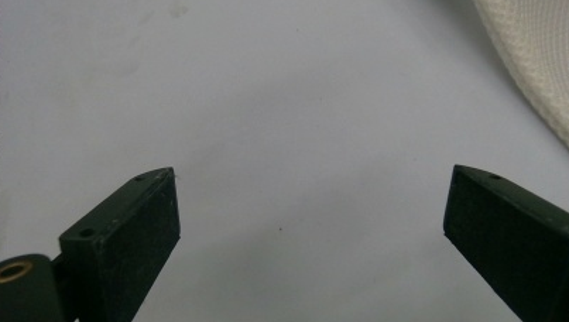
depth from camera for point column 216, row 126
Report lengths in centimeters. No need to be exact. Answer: 18 cm
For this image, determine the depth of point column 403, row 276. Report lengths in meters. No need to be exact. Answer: 0.13 m
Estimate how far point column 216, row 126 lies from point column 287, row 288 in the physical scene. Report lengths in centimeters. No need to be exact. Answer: 10 cm
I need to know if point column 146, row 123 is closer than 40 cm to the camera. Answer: yes
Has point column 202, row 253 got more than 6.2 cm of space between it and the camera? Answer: yes
